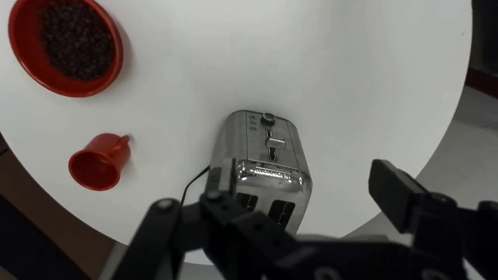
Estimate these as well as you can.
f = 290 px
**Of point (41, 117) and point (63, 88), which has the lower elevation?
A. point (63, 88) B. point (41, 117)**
B.

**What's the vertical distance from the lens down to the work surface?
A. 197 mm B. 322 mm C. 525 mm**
C.

